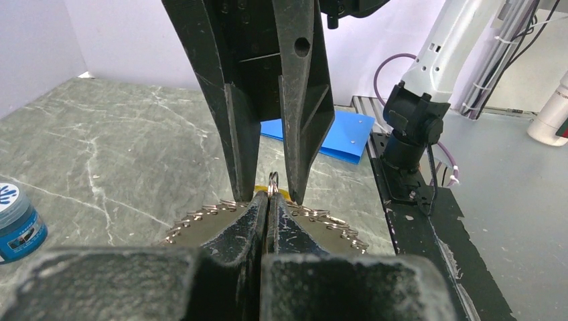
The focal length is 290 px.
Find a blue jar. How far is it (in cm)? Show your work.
Position in the image: (22, 227)
Endpoints: (23, 192), (23, 256)
Size in pixels = 256 - 192 = 64 px
Real size ≈ 7.5 cm
Depth = focal length · real size / size in pixels = 290 · 7.5 / 64 = 34.0 cm
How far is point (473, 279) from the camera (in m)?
0.358
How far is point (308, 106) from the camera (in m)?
0.171
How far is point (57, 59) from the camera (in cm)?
66.4
